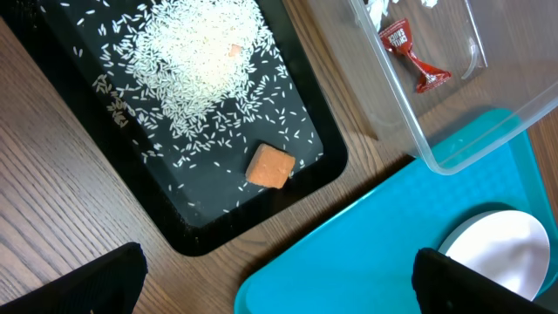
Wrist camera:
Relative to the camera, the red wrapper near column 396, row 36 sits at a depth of 0.278 m.
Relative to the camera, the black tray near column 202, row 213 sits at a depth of 0.293 m.
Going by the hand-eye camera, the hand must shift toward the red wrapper up.
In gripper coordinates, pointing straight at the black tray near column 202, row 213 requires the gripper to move down.
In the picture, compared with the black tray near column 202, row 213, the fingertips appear lower.
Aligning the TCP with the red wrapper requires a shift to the right.
